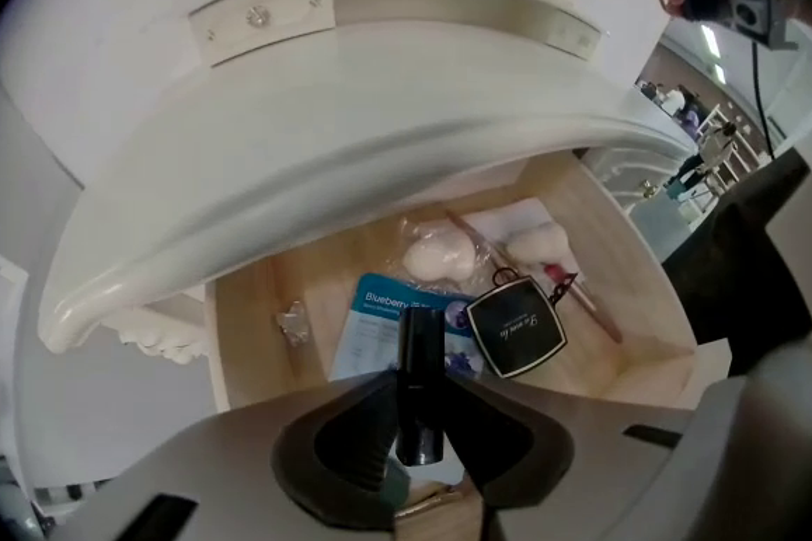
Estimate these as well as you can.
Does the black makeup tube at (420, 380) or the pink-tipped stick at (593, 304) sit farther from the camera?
The pink-tipped stick
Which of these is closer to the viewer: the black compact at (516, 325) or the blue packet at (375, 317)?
The black compact
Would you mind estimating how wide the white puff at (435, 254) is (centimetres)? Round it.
4 centimetres
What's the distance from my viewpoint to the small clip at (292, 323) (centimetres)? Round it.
16 centimetres
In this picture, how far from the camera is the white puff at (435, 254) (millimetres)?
166 millimetres
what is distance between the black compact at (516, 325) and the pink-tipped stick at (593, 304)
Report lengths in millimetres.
103 millimetres
